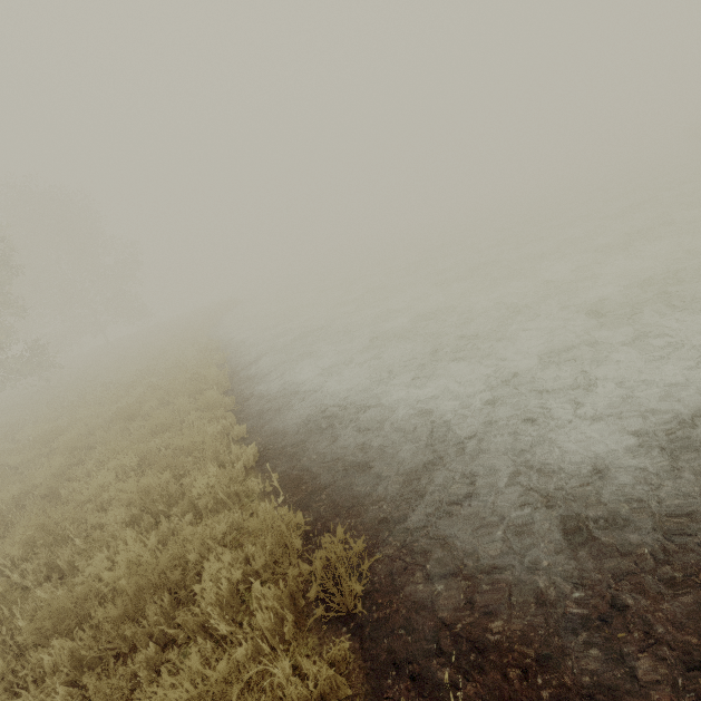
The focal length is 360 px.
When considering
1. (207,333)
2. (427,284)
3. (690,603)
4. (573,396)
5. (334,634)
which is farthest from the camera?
(207,333)

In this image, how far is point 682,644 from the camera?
7.20 ft

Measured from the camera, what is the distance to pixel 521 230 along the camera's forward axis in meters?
21.7

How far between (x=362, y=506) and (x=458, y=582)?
1.40m

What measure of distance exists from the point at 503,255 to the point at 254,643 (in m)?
16.8

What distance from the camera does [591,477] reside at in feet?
11.7

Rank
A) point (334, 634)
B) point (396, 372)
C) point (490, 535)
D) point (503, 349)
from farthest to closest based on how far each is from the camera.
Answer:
point (396, 372)
point (503, 349)
point (490, 535)
point (334, 634)

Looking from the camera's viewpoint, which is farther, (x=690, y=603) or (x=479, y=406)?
(x=479, y=406)

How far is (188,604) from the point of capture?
3.68 m

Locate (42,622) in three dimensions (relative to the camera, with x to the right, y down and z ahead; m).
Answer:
(-2.91, 2.57, 3.38)

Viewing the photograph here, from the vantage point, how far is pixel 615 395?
463 centimetres

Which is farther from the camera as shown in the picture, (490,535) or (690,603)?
(490,535)

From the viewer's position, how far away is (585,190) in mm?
27879

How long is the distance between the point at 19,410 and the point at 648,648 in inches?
885

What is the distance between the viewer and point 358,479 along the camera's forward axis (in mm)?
4654

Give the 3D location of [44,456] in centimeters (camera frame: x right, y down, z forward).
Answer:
(-814, 281, 945)

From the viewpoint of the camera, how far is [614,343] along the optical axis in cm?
586

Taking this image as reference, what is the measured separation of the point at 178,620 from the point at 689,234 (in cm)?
1444

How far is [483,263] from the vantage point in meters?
16.1

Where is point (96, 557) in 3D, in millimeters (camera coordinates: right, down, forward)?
(-3122, 2546, 4382)

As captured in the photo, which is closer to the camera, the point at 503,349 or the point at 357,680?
the point at 357,680
